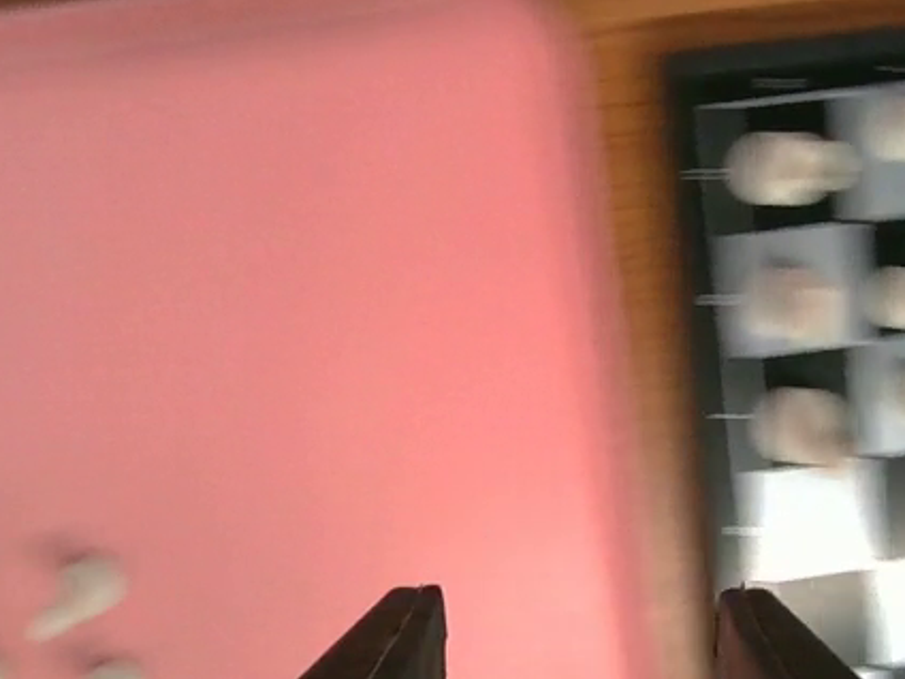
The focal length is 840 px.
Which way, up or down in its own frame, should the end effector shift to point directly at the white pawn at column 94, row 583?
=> down
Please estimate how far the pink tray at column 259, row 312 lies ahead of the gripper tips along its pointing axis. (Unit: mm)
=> ~130mm
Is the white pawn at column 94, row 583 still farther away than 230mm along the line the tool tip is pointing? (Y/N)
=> N
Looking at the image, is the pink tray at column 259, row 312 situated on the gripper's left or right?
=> left
